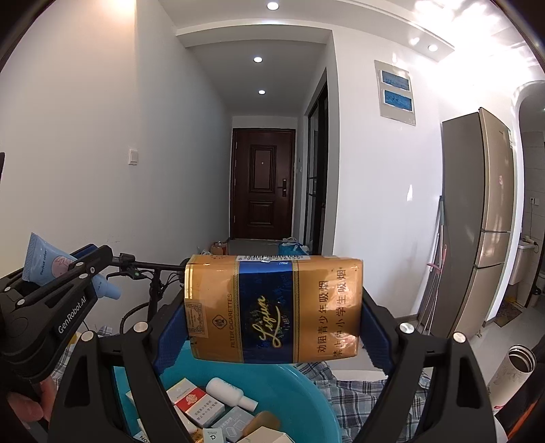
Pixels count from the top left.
(1) Tell me the distance between the camera and point <204, 372>. (in m) Roughly is fine.
Solution: around 0.3 m
(2) Tell which is farther away: point <177, 263> or point <446, 223>.
Solution: point <177, 263>
(3) Can you tell how far point <394, 128> is from the camera in m? Roughly is fine.
Solution: around 1.2 m
(4) need distance point <446, 223> to point <254, 155>
(in m) Roughly is fine.
Solution: around 3.4 m
